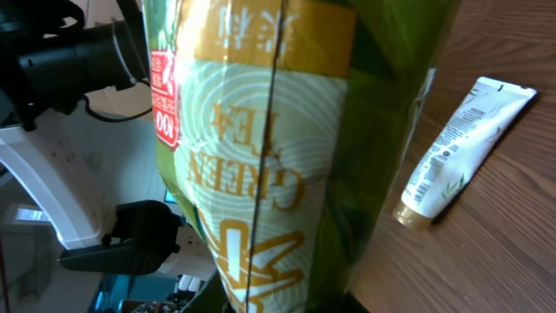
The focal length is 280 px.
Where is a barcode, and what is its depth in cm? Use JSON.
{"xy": [423, 187], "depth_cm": 36.6}
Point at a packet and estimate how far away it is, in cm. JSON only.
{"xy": [290, 89], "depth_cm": 5.6}
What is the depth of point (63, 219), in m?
0.348
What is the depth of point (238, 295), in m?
0.063
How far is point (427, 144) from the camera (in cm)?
43.7
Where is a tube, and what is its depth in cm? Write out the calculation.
Location: (497, 99)
Edges: (402, 223), (509, 83)
Size in the image = sqrt((509 - 402)^2 + (223 - 83)^2) = 176 px
Actual size ≈ 21.2 cm
Depth = focal length * actual size / size in the image = 280 * 21.2 / 176 = 33.7 cm
